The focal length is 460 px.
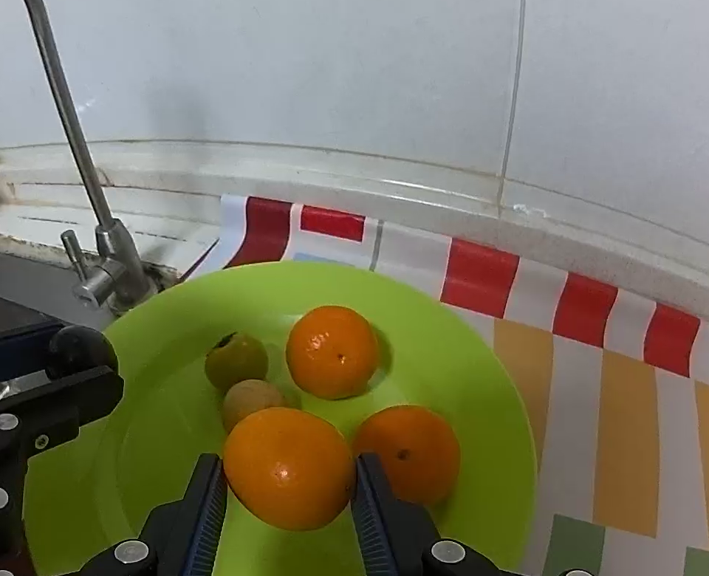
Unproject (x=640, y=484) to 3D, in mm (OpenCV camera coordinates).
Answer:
(141, 86, 172)

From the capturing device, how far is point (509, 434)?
0.17m

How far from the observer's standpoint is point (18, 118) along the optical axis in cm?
33.3

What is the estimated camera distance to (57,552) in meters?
0.12

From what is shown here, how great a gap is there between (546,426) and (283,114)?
23.3 centimetres

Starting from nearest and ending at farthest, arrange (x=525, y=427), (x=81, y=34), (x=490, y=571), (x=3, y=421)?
(x=490, y=571)
(x=3, y=421)
(x=525, y=427)
(x=81, y=34)

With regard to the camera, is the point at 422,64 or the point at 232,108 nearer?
the point at 422,64

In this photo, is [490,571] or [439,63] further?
[439,63]

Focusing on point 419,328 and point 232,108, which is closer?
point 419,328

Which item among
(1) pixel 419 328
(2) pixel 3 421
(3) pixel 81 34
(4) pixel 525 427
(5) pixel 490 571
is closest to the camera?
(5) pixel 490 571

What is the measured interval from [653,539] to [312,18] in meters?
0.31

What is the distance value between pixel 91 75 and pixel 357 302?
0.894 ft

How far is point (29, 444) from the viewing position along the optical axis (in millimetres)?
96

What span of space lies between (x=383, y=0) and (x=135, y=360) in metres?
0.23

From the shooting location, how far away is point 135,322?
0.22 metres

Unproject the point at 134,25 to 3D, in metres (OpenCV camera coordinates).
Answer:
(-0.140, -0.187, 0.249)

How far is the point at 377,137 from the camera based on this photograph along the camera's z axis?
264 mm

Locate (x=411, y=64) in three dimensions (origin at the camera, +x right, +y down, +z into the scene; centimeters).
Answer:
(3.4, -12.2, 22.8)

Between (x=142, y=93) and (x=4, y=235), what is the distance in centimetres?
21.4

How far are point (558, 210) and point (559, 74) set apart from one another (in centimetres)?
8.2

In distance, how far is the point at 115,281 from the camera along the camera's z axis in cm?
25.2

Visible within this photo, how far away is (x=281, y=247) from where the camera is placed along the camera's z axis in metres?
0.29

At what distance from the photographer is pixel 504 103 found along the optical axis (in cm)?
22.4
